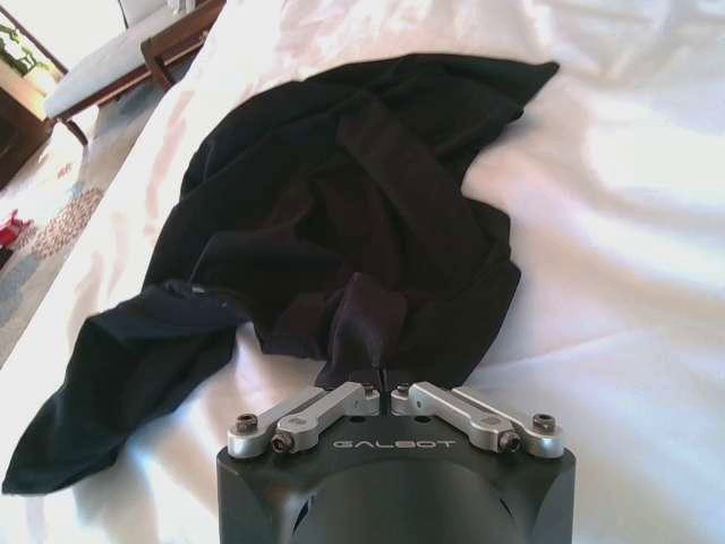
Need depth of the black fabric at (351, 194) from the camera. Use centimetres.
Looks like 40.3 centimetres.
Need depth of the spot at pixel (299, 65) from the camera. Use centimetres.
Looks like 65.6 centimetres.
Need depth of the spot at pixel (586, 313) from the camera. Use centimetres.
Looks like 25.6 centimetres.
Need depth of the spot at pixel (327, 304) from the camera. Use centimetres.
Looks like 30.0 centimetres.
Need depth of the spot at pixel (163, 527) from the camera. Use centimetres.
Looks like 29.1 centimetres.
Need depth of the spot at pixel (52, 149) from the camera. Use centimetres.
Looks like 394.1 centimetres.
